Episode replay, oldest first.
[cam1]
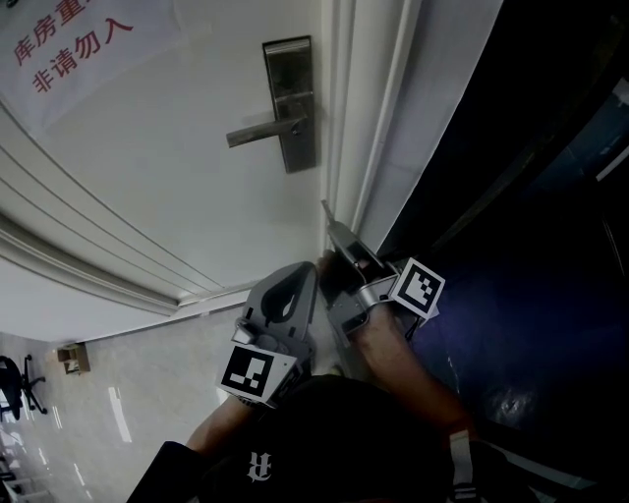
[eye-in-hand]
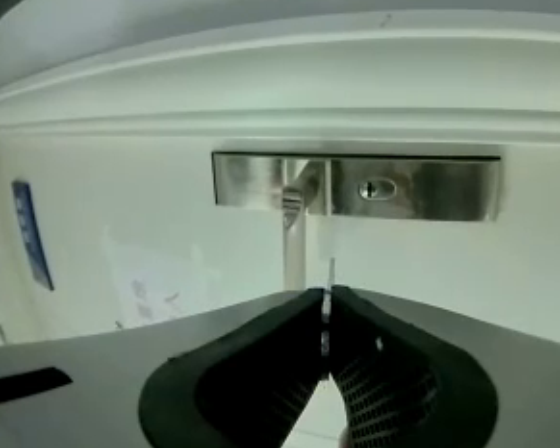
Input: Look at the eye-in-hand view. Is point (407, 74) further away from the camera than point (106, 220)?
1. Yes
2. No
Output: 2
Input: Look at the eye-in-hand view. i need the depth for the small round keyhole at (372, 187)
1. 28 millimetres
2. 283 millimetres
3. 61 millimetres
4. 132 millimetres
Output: 2
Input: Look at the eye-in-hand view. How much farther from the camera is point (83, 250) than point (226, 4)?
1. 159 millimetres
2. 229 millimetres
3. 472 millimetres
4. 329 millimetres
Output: 4
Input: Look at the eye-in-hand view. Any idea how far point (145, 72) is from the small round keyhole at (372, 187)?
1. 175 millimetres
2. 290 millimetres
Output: 2
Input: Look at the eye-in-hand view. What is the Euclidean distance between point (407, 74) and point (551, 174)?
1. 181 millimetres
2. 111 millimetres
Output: 1
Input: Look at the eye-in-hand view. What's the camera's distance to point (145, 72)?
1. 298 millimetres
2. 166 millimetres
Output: 1
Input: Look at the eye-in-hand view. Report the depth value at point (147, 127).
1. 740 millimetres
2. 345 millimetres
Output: 2
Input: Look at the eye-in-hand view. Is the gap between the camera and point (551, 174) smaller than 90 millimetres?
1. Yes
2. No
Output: 2
